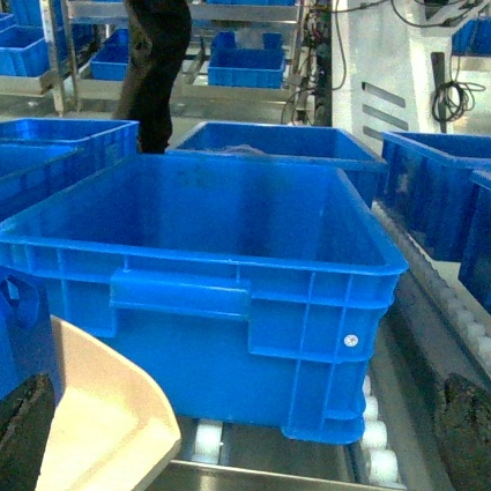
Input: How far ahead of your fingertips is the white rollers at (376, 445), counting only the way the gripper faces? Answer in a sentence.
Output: Only counting the approach direction, the white rollers at (376, 445) are forward of the fingertip plane by 20.3 centimetres.
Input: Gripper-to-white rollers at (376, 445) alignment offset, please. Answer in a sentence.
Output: In its own frame, the gripper should go toward the white rollers at (376, 445) by 14.5 centimetres to the right and 24.9 centimetres down.
